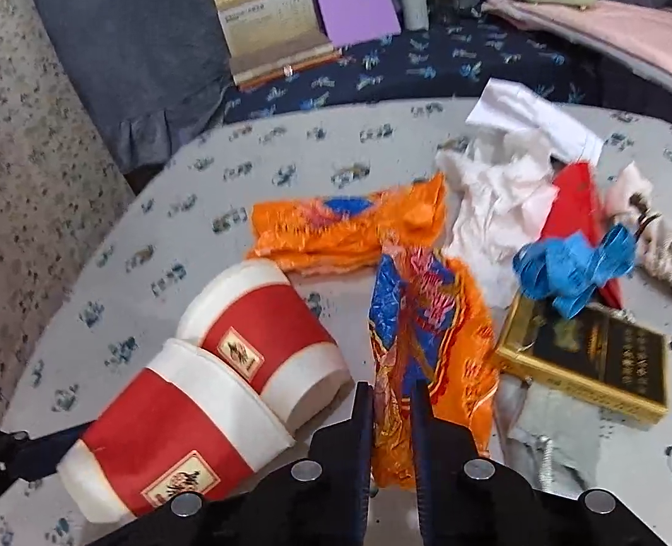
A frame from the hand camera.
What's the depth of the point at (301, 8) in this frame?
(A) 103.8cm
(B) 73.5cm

B

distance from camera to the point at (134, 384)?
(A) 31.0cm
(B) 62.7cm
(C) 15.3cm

C

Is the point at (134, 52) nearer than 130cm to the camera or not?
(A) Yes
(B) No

A

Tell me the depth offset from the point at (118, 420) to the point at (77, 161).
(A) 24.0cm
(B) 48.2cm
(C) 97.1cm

B

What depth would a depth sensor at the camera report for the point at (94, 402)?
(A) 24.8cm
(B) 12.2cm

A

